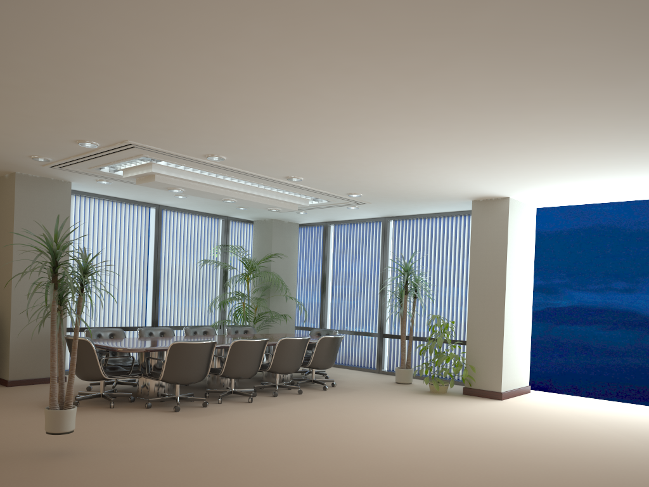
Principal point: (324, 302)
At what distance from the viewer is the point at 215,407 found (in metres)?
7.05

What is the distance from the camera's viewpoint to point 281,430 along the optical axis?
5.98 meters

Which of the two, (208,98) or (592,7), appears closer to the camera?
(592,7)

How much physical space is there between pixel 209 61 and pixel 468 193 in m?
5.17

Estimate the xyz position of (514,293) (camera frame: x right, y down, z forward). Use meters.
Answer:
(2.94, -0.15, 8.63)

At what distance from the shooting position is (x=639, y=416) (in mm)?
7535

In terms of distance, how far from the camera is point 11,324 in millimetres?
7924

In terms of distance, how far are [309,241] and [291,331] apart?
6.64 feet

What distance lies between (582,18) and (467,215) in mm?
6797

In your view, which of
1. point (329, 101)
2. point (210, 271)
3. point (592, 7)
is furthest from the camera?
point (210, 271)

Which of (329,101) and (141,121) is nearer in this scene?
(329,101)

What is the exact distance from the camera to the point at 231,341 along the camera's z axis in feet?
26.5

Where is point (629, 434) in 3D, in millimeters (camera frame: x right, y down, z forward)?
(3490, 1509, 6405)

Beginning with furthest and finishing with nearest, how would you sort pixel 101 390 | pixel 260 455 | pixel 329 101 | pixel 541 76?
pixel 101 390 → pixel 260 455 → pixel 329 101 → pixel 541 76

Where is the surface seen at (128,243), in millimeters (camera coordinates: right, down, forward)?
(-3547, -1081, 10107)

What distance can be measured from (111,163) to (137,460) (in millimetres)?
4066

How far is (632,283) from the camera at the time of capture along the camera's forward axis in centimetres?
3110

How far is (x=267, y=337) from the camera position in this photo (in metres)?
9.08

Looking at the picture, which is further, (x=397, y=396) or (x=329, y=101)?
(x=397, y=396)

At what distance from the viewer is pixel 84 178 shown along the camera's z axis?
8.17 m

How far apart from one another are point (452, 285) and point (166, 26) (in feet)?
24.5

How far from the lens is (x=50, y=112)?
5152 mm

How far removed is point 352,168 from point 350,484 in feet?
13.2
